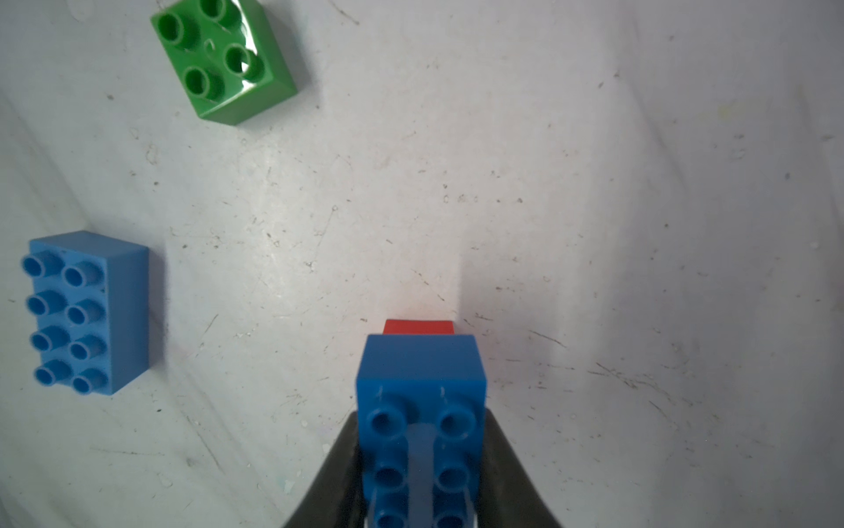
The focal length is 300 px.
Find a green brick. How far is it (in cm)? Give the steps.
Pixel: (215, 35)
Edge pixels: (178, 77), (271, 31)
Size in the image = sqrt((271 - 178)^2 + (77 - 31)^2) = 104 px
Physical size: about 3.5 cm
Depth = focal length * physical size / size in the image = 300 * 3.5 / 104 = 10.1 cm
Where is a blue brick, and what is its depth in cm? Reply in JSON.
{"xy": [89, 272], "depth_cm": 11.9}
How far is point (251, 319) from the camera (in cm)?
14.5
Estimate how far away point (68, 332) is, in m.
0.13
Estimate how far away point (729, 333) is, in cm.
14.0
